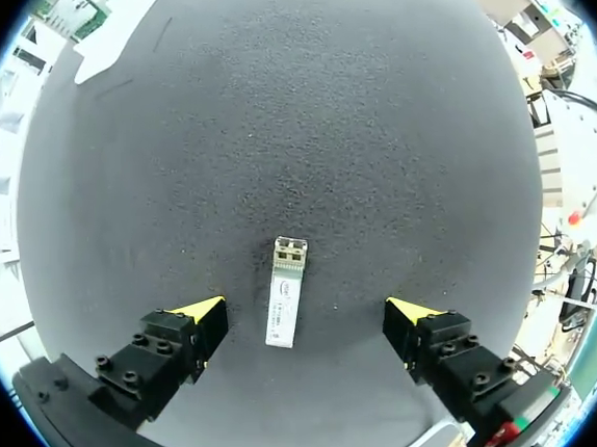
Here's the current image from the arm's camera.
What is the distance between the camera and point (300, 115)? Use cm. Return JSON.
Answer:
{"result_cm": 9.7}
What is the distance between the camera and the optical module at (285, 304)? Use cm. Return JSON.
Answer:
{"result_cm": 9.5}
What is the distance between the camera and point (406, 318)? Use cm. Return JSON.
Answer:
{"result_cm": 7.7}
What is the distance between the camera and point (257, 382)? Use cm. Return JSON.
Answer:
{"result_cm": 10.1}
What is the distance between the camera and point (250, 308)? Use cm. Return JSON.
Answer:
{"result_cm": 10.0}
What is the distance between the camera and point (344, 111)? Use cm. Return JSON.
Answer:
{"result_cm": 9.6}
